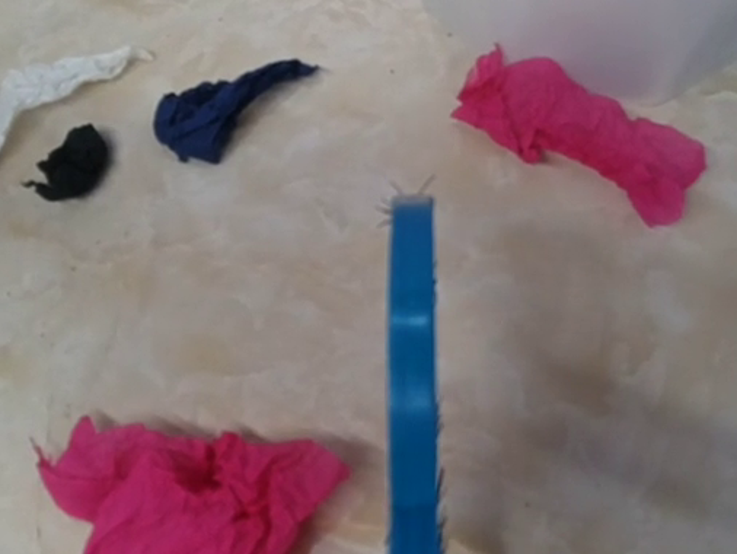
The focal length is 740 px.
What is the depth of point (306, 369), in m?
0.249
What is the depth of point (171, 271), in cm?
27.1
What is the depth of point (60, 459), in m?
0.227
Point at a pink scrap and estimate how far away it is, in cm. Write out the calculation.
Pixel: (532, 110)
Edge pixels: (471, 73), (685, 192)
Apparent size = √((685 - 471)² + (192 - 73)²) = 245 px
Actual size ≈ 9.5 cm
Distance from the camera = focal length · actual size / apparent size = 740 · 9.5 / 245 = 28.7 cm
